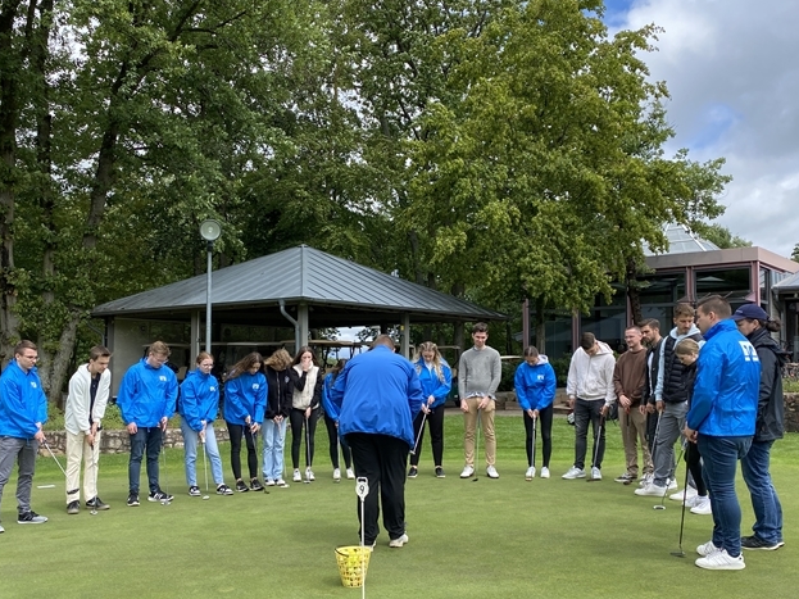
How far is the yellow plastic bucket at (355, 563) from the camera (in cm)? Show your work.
Opposite edges: (353, 545), (353, 587)
Physical size ≈ 25.5 cm
Size in the image = 587 − 545 = 42 px
Focal length ≈ 820 px
Depth = focal length × physical size ÷ size in the image = 820 × 25.5 ÷ 42 = 497.9 cm
